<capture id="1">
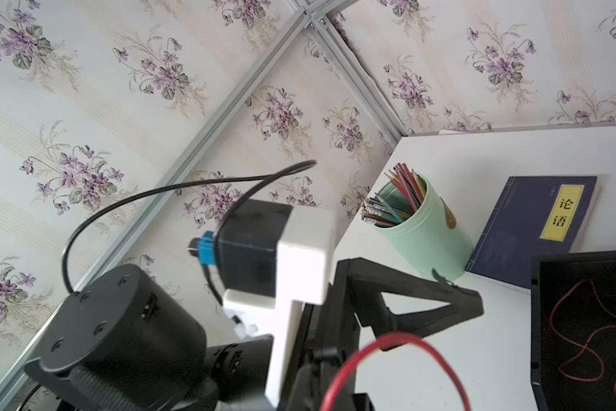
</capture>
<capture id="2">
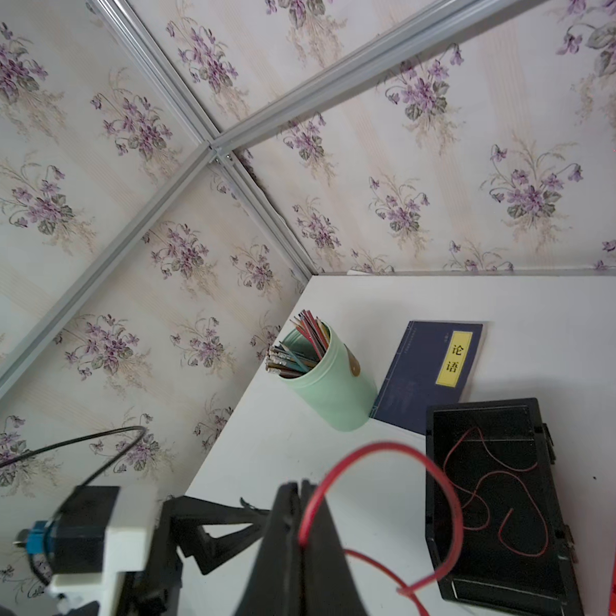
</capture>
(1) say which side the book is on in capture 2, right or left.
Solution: right
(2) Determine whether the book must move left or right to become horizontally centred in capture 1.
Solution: left
